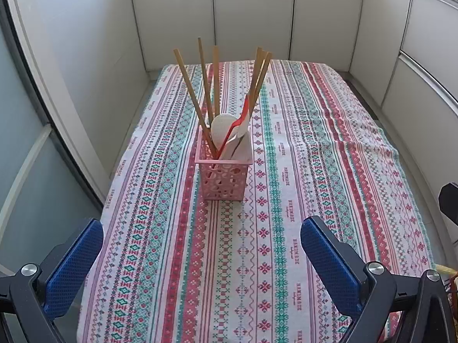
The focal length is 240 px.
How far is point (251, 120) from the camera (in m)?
0.541
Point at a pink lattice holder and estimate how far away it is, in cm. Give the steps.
Location: (223, 179)
Endpoints: (195, 163), (248, 168)
Span in the image = sqrt((248 - 195)^2 + (168 - 163)^2) = 53 px
Real span ≈ 7.3 cm
Distance from the camera = focal length * real span / span in the image = 240 * 7.3 / 53 = 33.1 cm
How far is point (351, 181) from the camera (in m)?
0.392
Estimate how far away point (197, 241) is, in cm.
34.1
